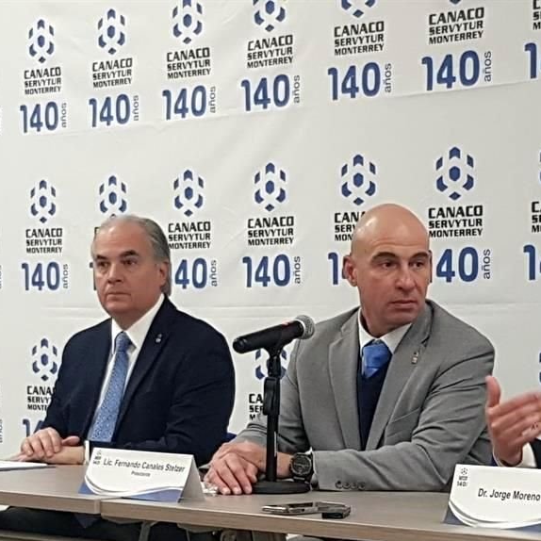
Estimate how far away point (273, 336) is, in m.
4.87
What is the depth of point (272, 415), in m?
4.91
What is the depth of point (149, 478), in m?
4.78
